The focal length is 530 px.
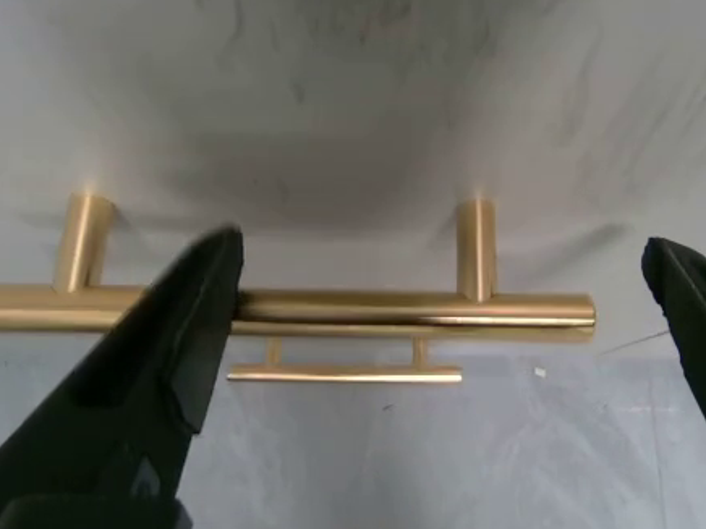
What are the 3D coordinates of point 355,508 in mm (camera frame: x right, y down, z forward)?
(3, 231, 502)

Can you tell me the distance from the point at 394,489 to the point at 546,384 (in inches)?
7.22

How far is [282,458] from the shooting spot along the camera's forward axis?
523 mm

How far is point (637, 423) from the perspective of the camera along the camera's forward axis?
19.90 inches

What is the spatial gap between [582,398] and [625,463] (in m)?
0.073

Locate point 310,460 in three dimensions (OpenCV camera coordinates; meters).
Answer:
(-0.040, 0.190, 0.521)

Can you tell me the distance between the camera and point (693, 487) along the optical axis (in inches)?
19.02

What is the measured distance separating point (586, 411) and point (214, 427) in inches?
14.57

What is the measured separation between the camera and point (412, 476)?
50.7 centimetres

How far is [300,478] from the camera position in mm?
516

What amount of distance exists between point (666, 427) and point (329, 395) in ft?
1.117

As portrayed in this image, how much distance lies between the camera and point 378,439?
0.521m

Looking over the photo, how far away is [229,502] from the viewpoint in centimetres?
51.6

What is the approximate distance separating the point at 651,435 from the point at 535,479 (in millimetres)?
127

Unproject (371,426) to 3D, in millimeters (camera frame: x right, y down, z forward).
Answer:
(19, 160, 525)

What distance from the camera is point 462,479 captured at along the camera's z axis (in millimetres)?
502

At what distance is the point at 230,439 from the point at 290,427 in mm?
59

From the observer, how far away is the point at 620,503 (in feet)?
1.587
